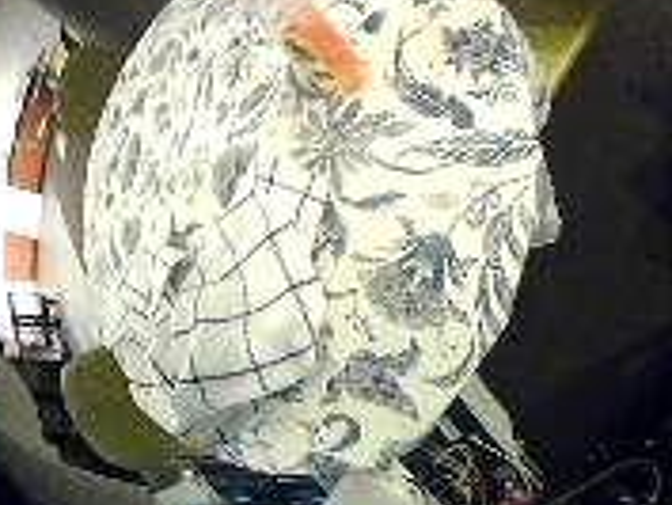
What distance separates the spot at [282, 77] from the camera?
approx. 31.0 cm
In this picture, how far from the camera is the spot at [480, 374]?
approx. 95.8 cm
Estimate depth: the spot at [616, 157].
approx. 68.0 cm
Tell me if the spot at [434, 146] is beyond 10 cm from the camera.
yep
